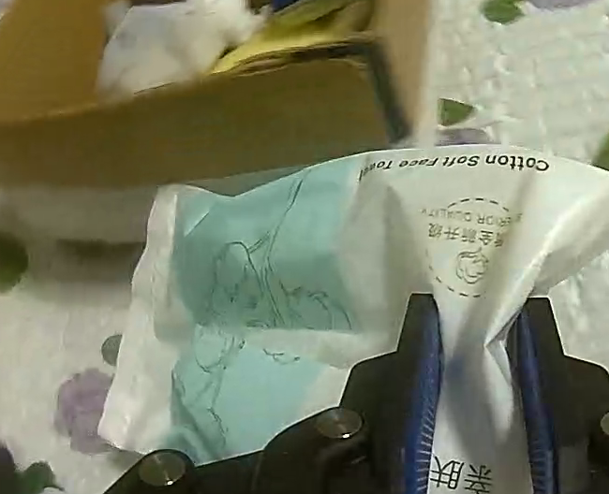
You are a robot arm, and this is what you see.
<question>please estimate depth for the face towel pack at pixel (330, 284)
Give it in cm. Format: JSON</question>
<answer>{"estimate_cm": 14.0}</answer>
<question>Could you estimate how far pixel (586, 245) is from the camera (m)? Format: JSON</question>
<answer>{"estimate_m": 0.110}</answer>
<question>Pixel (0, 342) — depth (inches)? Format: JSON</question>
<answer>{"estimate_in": 11.3}</answer>
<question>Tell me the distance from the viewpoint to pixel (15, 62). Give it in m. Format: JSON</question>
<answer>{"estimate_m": 0.275}</answer>
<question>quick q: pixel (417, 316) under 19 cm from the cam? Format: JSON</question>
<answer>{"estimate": true}</answer>
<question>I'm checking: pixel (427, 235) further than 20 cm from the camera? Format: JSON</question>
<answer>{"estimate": false}</answer>
